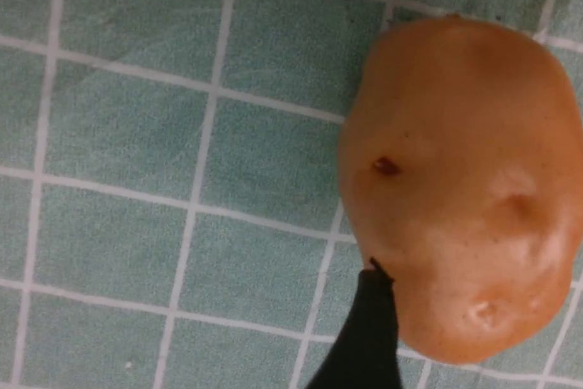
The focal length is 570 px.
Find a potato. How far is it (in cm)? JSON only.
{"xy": [466, 187], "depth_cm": 13.0}
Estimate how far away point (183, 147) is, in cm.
18.1
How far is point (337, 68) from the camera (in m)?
0.179
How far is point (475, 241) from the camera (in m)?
0.129
